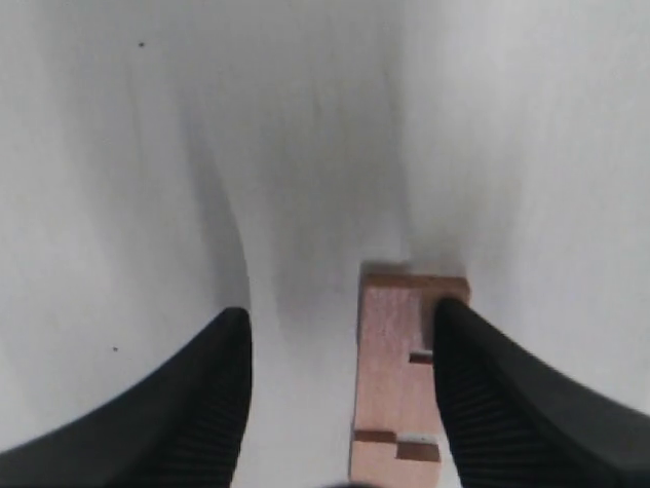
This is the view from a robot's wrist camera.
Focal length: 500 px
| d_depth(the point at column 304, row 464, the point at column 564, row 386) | 0.08 metres. |
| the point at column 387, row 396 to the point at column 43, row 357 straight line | 0.09 metres. |
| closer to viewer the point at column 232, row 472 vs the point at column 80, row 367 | The point at column 232, row 472. |
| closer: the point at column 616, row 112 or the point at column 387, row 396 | The point at column 616, row 112. |
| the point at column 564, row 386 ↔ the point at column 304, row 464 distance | 0.10 metres. |
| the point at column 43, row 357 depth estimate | 0.14 metres. |
